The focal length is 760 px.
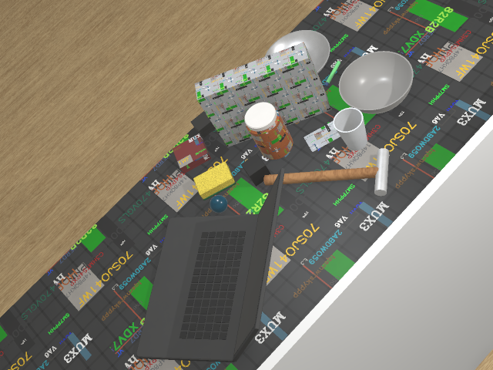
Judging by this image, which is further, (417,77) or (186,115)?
(186,115)

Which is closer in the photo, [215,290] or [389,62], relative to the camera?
[215,290]

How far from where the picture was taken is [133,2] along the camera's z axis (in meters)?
3.438

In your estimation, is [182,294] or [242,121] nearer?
[182,294]

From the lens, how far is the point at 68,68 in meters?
3.348

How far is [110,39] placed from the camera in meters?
3.354

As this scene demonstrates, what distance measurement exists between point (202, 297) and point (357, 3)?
0.899 m

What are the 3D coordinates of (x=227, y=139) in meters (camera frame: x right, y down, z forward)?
(-0.047, -0.114, 1.901)

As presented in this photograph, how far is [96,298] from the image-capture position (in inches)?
71.54

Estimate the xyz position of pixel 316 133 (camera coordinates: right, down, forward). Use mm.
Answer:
(171, -124, 1846)

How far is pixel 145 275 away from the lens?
180.2cm

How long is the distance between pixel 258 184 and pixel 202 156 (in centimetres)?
17.6

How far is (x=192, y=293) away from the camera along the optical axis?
171.2 cm

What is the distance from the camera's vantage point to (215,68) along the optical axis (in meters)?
3.019

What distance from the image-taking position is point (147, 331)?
170.2 centimetres

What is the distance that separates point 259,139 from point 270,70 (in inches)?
6.44

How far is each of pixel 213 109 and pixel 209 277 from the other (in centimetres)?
39.9
